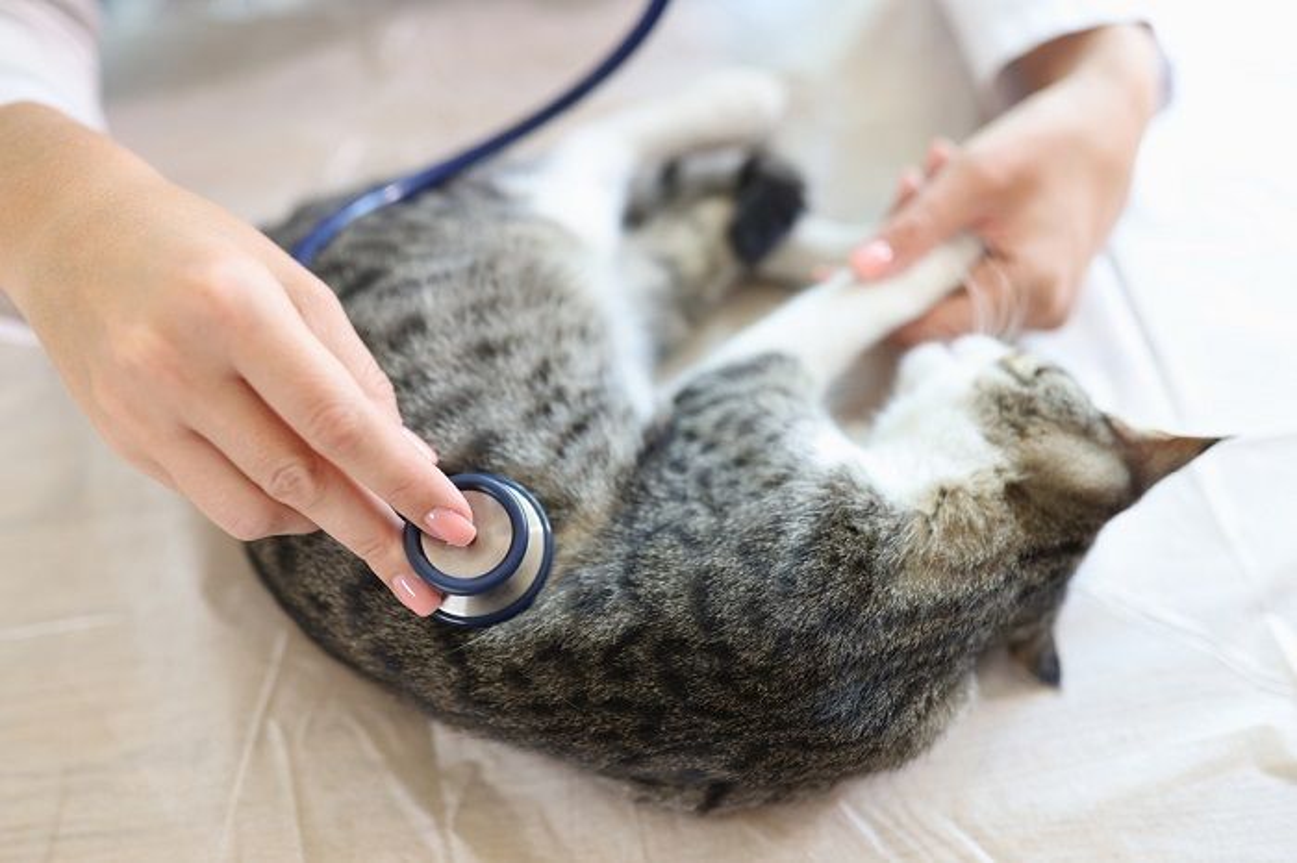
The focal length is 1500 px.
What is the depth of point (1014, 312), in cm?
53.0
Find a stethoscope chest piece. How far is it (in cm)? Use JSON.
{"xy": [490, 554], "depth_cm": 40.5}
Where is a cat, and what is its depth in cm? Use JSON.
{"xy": [708, 473], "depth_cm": 47.4}
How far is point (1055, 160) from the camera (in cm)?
51.6
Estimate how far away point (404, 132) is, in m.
0.626
